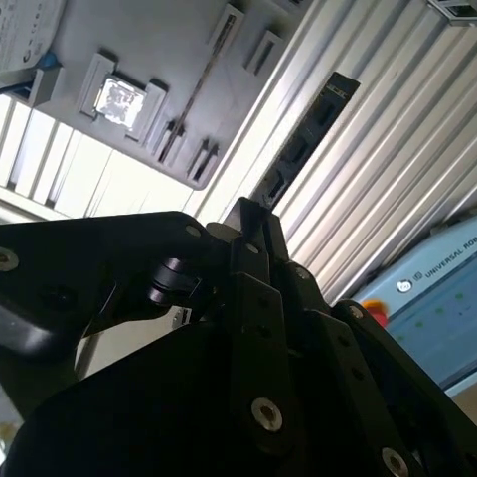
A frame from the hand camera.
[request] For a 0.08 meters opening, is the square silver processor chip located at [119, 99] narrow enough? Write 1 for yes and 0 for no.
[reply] 1
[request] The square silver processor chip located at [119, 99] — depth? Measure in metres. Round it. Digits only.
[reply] 0.34
